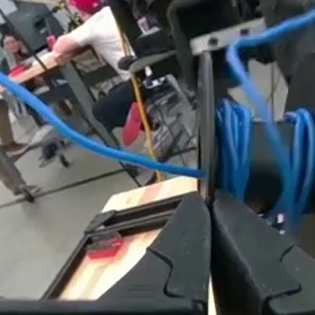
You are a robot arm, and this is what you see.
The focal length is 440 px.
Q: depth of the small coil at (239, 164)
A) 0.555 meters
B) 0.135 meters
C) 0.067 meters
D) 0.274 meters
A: B) 0.135 meters
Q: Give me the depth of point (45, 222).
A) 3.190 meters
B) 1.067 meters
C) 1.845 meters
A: A) 3.190 meters
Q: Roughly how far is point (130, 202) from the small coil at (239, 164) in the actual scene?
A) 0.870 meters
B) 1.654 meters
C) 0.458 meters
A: A) 0.870 meters
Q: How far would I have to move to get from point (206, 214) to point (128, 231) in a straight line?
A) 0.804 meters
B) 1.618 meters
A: A) 0.804 meters
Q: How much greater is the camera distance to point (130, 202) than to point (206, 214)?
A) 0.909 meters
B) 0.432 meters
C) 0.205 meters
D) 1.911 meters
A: A) 0.909 meters
